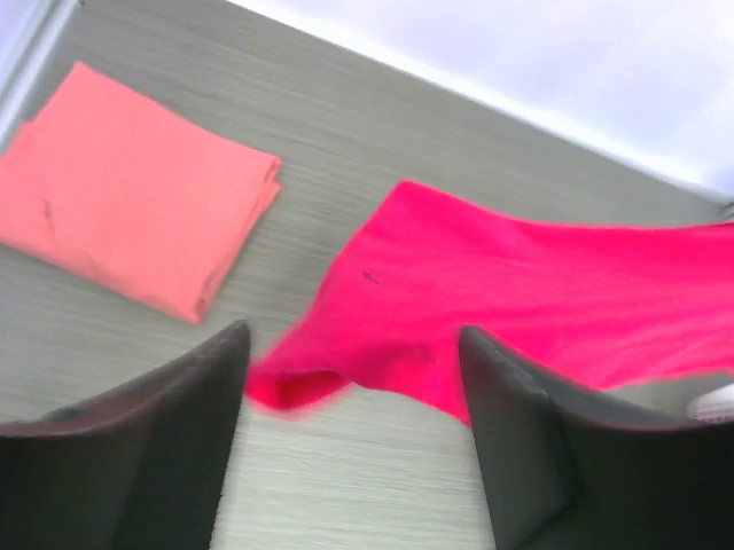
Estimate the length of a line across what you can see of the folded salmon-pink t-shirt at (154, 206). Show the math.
Actual size ≈ 24.9 cm
Edge pixels: (12, 138), (240, 248)
Size in pixels = √((240 - 12)² + (248 - 138)²) = 253 px
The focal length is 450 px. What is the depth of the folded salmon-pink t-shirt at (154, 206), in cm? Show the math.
Distance from the camera = focal length × actual size / size in pixels = 450 × 24.9 / 253 = 44.3 cm
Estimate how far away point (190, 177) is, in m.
0.484
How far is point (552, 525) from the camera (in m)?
0.080
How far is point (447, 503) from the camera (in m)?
0.501
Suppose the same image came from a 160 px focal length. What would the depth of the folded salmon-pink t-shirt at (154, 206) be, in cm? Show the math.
Distance from the camera = focal length × actual size / size in pixels = 160 × 24.9 / 253 = 15.7 cm
